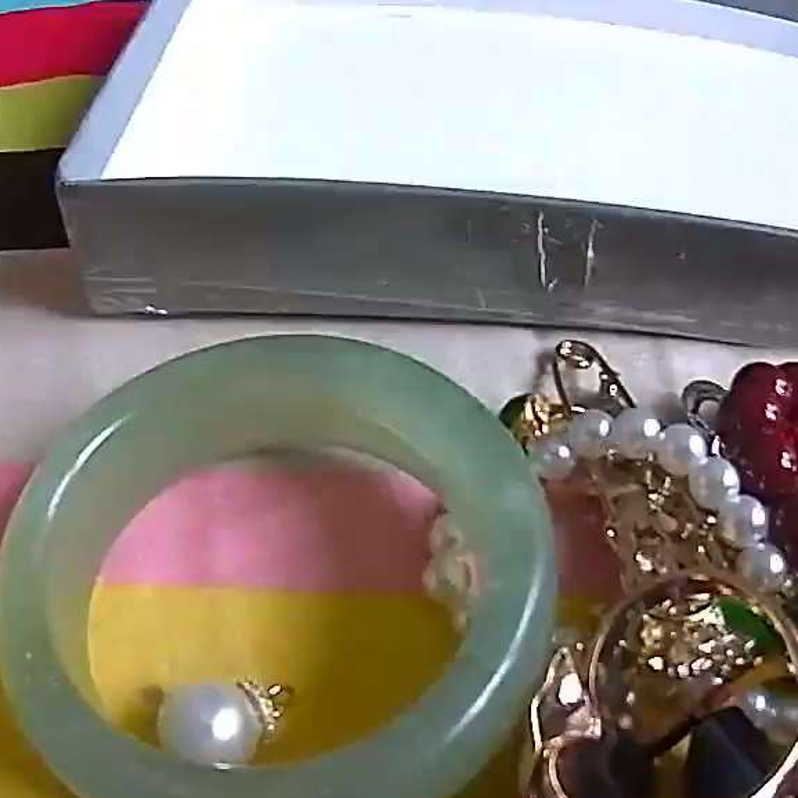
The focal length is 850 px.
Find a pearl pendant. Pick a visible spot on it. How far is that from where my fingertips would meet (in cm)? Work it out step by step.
Where the fingertips would meet: at (327, 710), depth ≈ 13.1 cm
Pearl pendant: at (206, 724), depth ≈ 10.7 cm
Ahead = object depth - fingertip depth = 10.7 - 13.1 = -2.4 cm
Right of the fingertips ≈ -1.6 cm
Down from the fingertips ≈ -0.4 cm
Distance = √(ahead² + right² + down²) = √((-2.4)² + (-1.6)² + (-0.4)²) = 2.9 cm
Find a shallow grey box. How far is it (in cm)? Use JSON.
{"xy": [321, 111], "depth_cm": 21.0}
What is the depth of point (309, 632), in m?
0.126
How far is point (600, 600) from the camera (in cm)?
12.4
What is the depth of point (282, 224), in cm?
14.5
